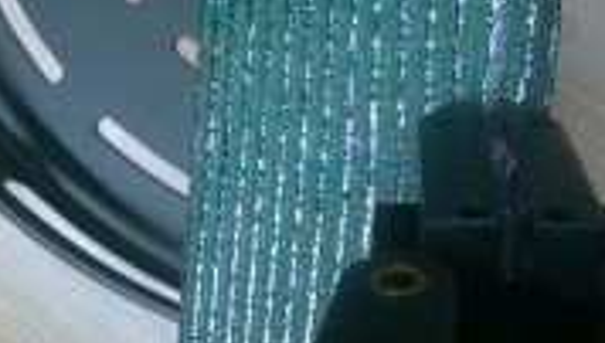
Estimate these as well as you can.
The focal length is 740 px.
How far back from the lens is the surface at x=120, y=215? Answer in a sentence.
From where the picture was taken, the surface at x=120, y=215 is about 27.2 cm away.

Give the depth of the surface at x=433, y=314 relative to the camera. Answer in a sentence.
The surface at x=433, y=314 lies at roughly 6.9 cm from the camera.

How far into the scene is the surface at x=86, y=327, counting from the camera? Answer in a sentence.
As far as I can tell, the surface at x=86, y=327 is 27.4 cm from the camera.

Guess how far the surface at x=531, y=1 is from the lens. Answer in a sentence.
Relative to the camera, the surface at x=531, y=1 sits at a depth of 10.9 cm.

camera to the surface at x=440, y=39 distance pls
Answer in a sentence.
The z-distance from the camera to the surface at x=440, y=39 is 12.3 cm.

